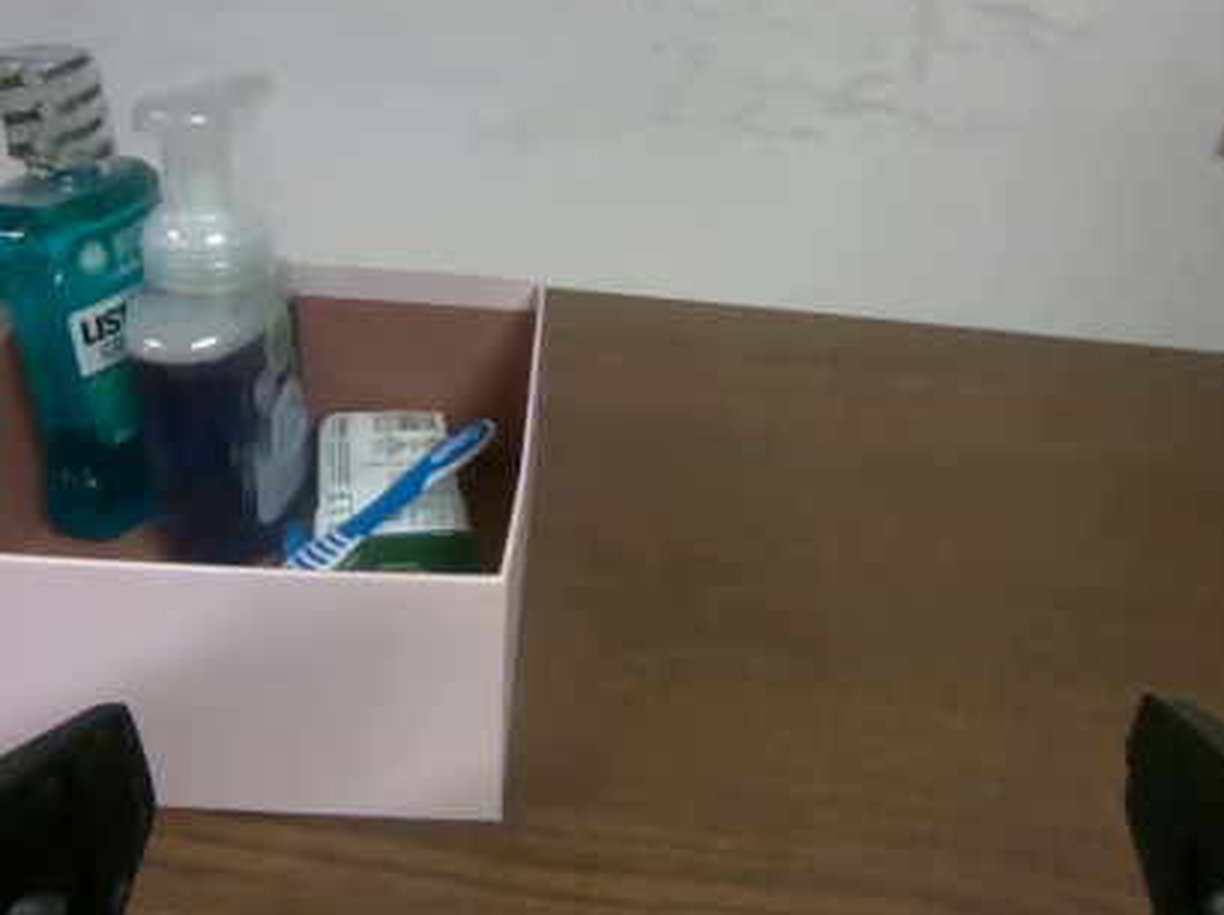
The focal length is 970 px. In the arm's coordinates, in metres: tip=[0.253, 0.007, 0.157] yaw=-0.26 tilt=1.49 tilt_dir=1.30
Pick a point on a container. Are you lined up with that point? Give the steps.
Container: pixel (115, 662)
Going straight down, the gripper lands: below the image
Error right in the image ≈ -0.120 m
Error up in the image ≈ 0.116 m
Image right, in the arm's axes = (cos(yaw), sin(yaw)) = (cos(-0.26), sin(-0.26)) = (0.966, -0.257)
Image up, in the arm's axes = (-sin(yaw), cos(yaw)) = (0.257, 0.966)
Move = error right × image right + error up × image up = -0.120 × (0.966, -0.257) + 0.116 × (0.257, 0.966) = (-0.086, 0.143) m
New position = tip + move = (0.253, 0.007) + (-0.086, 0.143) = (0.167, 0.150) m
Length of the move = √((-0.086)² + 0.143²) = 0.167 m
Lined up (within 0.02 m)? 0.167 ≥ 0.02, so no
